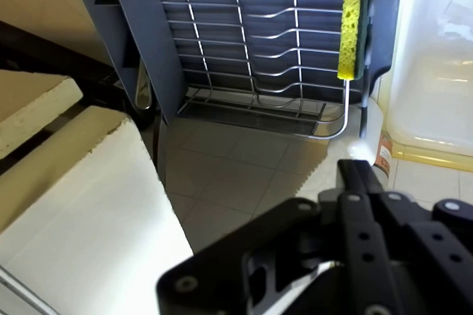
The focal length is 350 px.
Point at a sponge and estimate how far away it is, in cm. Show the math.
Location: (354, 24)
Endpoints: (341, 25), (365, 26)
Apparent size = √((365 - 341)² + (26 - 25)²) = 24 px
Real size ≈ 2.4 cm
Distance = focal length · real size / apparent size = 350 · 2.4 / 24 = 35.0 cm
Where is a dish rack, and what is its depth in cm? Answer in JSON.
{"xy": [229, 33], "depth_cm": 55.5}
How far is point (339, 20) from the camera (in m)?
0.482
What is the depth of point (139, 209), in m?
0.323
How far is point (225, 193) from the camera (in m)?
0.632
